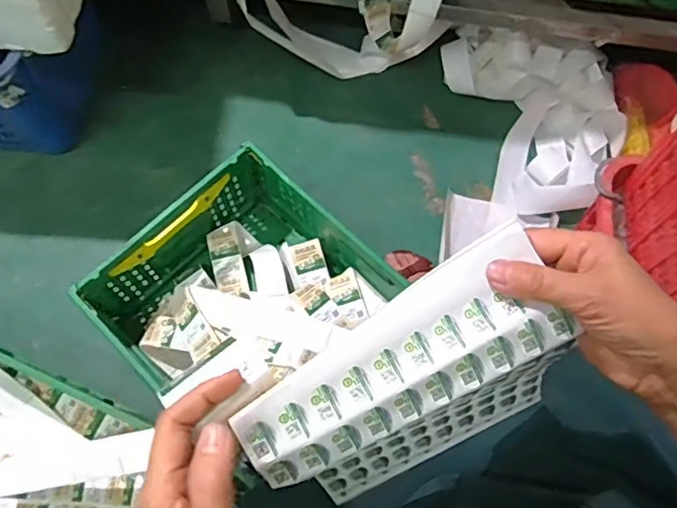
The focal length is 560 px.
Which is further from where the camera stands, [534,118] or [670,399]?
[534,118]

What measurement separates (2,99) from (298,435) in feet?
3.196

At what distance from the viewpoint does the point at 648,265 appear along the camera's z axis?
2.636ft

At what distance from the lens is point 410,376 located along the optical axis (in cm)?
33.1

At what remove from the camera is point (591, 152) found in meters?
1.169

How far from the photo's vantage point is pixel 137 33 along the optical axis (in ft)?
4.166

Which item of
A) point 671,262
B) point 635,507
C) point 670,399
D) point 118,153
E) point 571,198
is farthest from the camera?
point 118,153

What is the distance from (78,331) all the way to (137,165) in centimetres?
37.1

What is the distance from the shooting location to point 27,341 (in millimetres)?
1064

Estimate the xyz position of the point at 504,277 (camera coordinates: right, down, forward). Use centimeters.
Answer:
(9.8, 1.4, 33.3)

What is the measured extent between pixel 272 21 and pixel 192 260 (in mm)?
522

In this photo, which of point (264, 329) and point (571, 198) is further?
point (571, 198)

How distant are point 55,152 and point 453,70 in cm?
87.6

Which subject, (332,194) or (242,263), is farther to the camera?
(332,194)

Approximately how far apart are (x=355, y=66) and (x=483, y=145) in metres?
0.341

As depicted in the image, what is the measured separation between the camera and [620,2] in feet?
3.655

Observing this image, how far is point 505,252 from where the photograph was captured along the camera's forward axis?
34.9 cm

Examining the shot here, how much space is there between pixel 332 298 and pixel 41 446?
0.572 m

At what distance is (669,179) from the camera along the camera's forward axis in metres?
0.778

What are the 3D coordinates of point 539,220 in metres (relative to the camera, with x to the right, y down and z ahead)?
(0.415, -0.070, 1.159)

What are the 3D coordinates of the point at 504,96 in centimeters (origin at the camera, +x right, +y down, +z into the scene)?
(37.9, -36.0, 129.0)

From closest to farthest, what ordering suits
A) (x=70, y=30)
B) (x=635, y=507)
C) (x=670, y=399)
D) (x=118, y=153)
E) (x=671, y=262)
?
(x=670, y=399), (x=635, y=507), (x=671, y=262), (x=70, y=30), (x=118, y=153)

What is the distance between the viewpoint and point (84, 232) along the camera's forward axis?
3.823 feet
